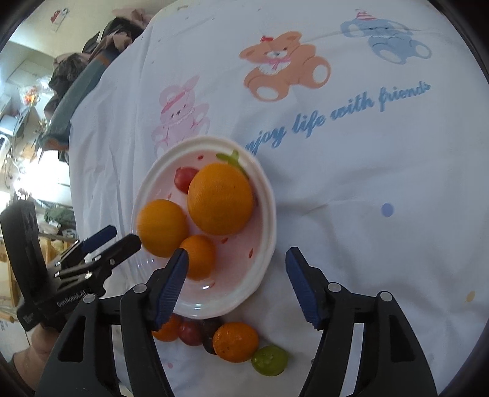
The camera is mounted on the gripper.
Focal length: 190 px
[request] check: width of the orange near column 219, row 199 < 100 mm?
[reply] Yes.
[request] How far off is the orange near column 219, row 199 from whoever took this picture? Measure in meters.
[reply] 0.142 m.
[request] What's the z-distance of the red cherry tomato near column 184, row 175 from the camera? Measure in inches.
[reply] 7.8 in.
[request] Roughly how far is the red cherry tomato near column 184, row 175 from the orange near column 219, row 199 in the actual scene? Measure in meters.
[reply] 0.077 m.
